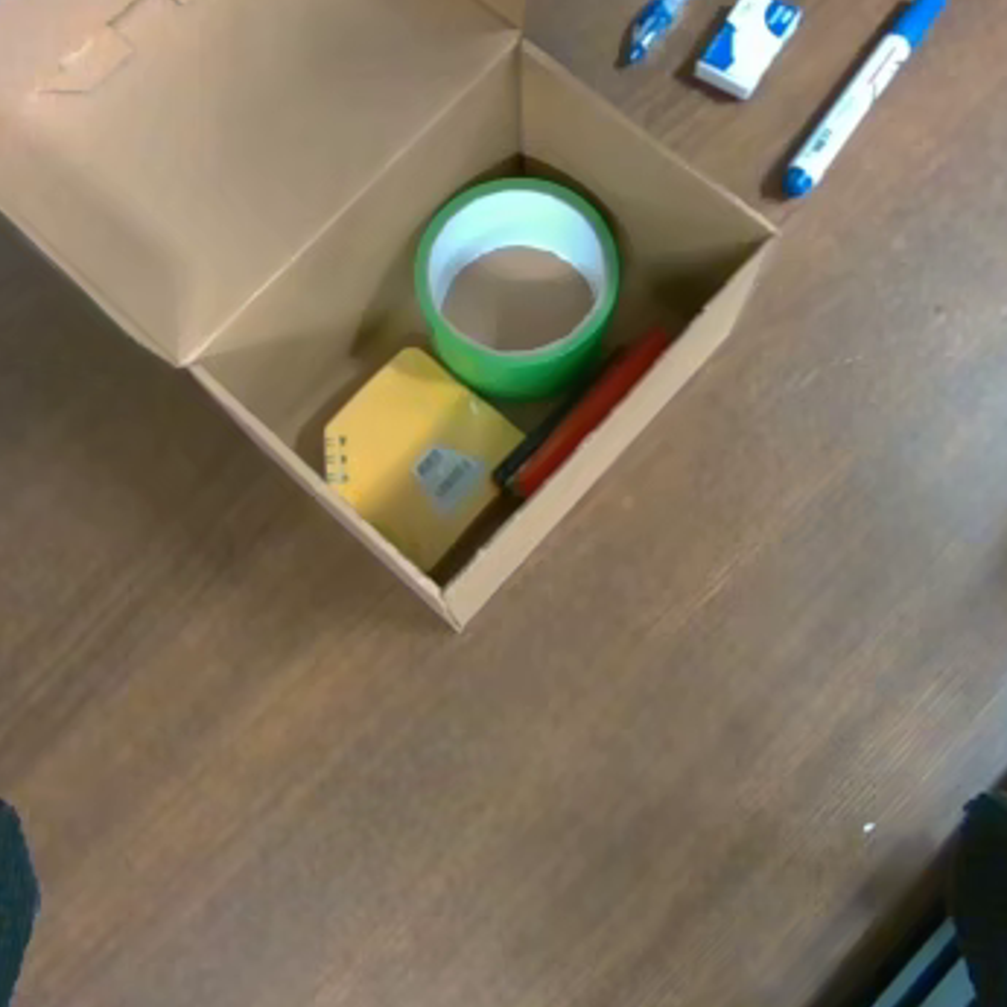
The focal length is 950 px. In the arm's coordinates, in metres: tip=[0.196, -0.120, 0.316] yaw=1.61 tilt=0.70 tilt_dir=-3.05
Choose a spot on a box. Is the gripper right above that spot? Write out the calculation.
Box: at (220, 132)
Going straight down, the gripper lands at: (535, 771)
Offset right in the image ≈ -0.124 m
Offset up in the image ≈ 0.246 m
Image right, in the arm's axes = (cos(yaw), sin(yaw)) = (cos(1.61), sin(1.61)) = (-0.039, 0.999)
Image up, in the arm's axes = (-sin(yaw), cos(yaw)) = (-0.999, -0.039)
Move = offset right × image right + offset up × image up = -0.124 × (-0.039, 0.999) + 0.246 × (-0.999, -0.039) = (-0.241, -0.133) m
Target = tip + move = (0.196, -0.120) + (-0.241, -0.133) = (-0.045, -0.253) m
Length of the move = √((-0.241)² + (-0.133)²) = 0.275 m
Lined up (within 0.02 m)? 0.275 ≥ 0.02, so no
